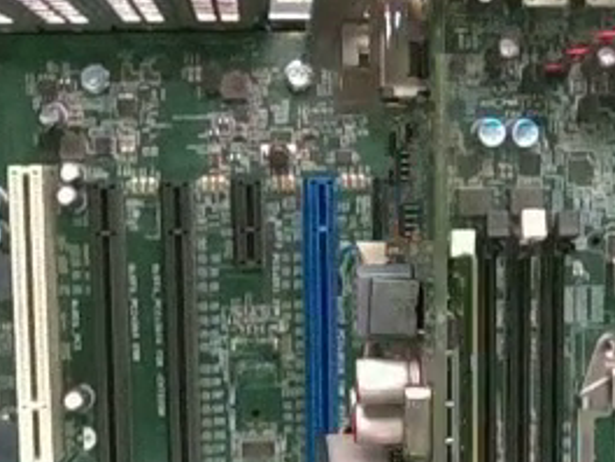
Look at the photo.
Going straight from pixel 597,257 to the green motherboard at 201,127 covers 12.5 centimetres.
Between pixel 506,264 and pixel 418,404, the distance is 15.4 centimetres.
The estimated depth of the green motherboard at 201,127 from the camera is 26.8 centimetres.
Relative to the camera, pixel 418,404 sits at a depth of 12.3 centimetres.
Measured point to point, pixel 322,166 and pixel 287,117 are 1.8 centimetres apart.
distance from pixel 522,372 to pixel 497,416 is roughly 1.5 centimetres
